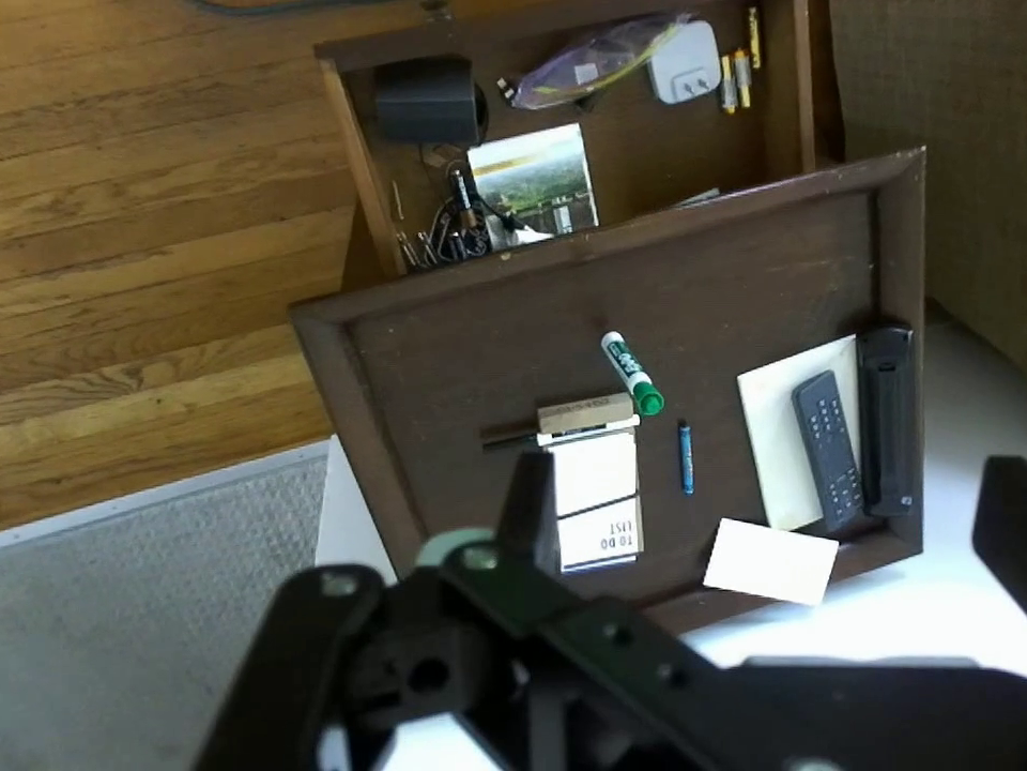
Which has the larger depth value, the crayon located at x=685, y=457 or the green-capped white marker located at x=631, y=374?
the crayon
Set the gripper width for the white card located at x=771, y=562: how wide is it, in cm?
7.2cm
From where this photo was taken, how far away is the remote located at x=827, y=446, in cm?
71.8cm
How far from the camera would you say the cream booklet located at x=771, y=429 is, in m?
0.729m
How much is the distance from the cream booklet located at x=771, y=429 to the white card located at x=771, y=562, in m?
0.151m
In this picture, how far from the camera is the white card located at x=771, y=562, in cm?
79.1cm
